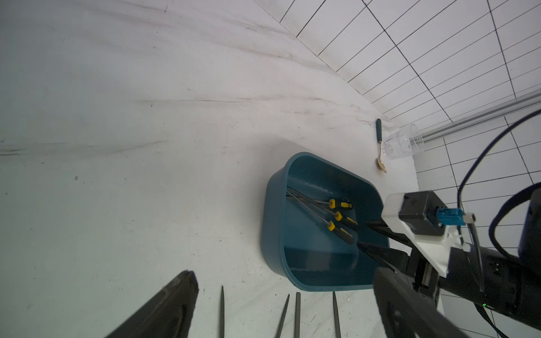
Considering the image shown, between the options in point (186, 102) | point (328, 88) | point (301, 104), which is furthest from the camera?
point (328, 88)

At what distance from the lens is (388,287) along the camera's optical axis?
8.7cm

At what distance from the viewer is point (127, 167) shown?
0.642 feet

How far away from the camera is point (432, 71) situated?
53.9 centimetres

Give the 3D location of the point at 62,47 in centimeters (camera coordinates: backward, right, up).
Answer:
(-18.8, -21.4, 11.3)

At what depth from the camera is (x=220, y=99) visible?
285 millimetres

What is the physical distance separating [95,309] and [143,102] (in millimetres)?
192

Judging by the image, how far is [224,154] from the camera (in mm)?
266

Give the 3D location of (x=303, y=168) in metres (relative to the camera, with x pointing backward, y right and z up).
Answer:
(-0.303, 0.040, 0.002)

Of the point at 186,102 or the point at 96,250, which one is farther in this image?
the point at 186,102

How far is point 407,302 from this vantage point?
0.08 metres

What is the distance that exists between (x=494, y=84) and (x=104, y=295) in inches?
37.26

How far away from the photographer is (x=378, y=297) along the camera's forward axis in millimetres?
95

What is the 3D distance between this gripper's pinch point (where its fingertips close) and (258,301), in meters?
0.18

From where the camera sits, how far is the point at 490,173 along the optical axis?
612mm

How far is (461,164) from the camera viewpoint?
0.67 metres

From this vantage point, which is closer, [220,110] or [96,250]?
[96,250]

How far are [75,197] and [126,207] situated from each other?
0.04m

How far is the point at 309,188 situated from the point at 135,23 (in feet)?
1.08

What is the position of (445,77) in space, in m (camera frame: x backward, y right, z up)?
(-0.555, 0.489, 0.252)

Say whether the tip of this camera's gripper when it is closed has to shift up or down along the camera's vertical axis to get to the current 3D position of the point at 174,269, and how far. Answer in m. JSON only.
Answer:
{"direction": "down", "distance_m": 0.047}

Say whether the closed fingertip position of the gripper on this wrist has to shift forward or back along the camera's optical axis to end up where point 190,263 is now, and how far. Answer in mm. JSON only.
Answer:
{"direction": "forward", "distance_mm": 113}

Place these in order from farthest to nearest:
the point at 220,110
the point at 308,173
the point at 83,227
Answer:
the point at 308,173, the point at 220,110, the point at 83,227

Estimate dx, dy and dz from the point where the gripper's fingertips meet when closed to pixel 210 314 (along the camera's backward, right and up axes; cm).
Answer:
(-11.2, -7.5, -9.8)

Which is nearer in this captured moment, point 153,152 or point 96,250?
point 96,250

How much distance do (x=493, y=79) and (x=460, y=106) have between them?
0.347 feet

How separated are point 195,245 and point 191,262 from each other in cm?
1.6
